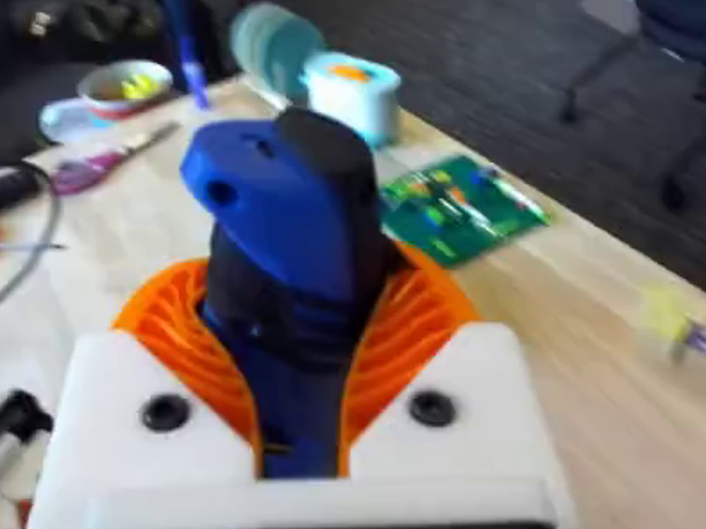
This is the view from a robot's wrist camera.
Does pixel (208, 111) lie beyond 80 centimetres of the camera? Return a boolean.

True

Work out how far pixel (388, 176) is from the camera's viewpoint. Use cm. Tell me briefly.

The distance between the lens and pixel (388, 176) is 87.6 centimetres.

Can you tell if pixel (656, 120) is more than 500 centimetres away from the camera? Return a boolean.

False

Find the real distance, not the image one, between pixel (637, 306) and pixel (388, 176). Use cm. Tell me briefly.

Straight-line distance, pixel (637, 306) to pixel (388, 176): 34.1 centimetres.

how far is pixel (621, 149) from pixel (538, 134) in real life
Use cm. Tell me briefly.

As the crow flies, pixel (538, 134) to pixel (621, 149) is 26.7 centimetres.

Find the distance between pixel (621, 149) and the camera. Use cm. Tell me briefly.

The z-distance from the camera to pixel (621, 149) is 228.3 centimetres.

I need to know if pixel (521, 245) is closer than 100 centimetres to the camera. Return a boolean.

True

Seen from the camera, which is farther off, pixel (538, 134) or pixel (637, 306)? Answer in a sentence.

From the camera's viewpoint, the farther of pixel (538, 134) and pixel (637, 306) is pixel (538, 134).

